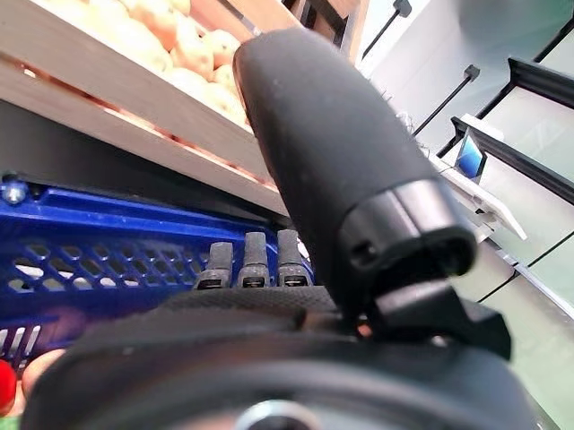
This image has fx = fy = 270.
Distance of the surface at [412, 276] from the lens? 0.057 m
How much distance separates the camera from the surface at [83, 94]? 0.261 m
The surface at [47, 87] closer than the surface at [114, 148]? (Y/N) Y
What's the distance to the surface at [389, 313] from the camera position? 0.055 m
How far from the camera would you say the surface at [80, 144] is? 0.300 m
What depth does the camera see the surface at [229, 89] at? 0.430 m
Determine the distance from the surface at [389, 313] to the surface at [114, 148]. 0.358 m
